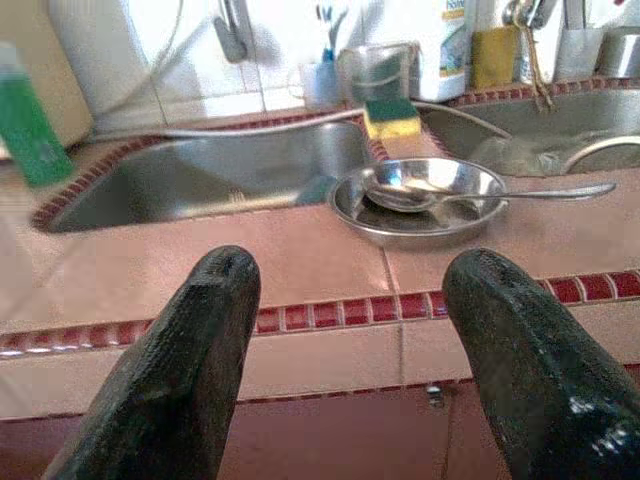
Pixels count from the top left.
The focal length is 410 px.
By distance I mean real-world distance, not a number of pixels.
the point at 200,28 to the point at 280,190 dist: 12 in
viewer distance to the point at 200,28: 26 in
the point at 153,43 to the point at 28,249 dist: 18 in
